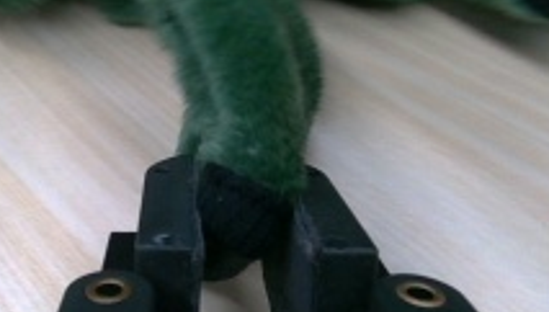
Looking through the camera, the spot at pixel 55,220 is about 5.2 in away.
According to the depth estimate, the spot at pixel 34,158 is 5.6 in from the camera.
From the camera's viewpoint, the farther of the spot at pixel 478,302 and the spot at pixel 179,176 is the spot at pixel 478,302.
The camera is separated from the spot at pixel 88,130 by 5.8 in.
